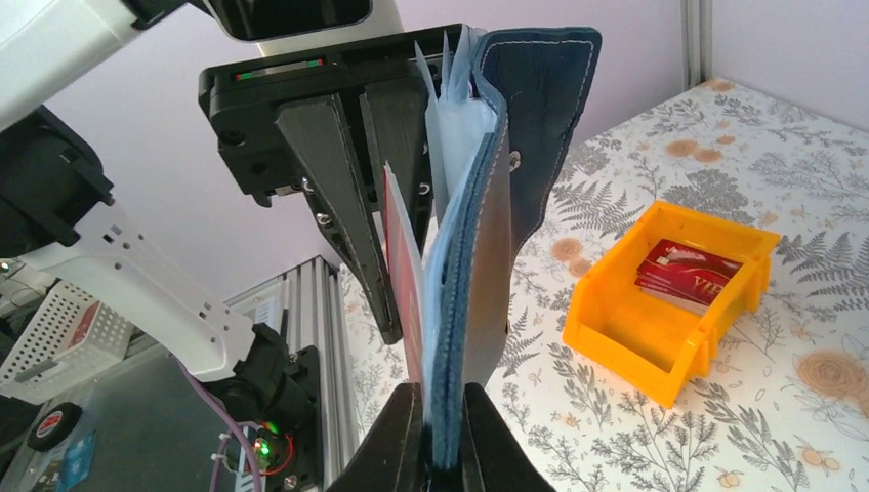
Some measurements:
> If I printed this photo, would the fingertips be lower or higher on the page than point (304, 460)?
Higher
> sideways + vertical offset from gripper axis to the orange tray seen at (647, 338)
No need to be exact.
Right by 21cm / down by 21cm
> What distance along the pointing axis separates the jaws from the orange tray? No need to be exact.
~30cm
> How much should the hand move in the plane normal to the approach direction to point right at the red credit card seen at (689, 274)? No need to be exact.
Right by 25cm / down by 14cm
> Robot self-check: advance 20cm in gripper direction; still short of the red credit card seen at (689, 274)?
Yes
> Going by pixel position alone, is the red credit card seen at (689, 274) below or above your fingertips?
Above
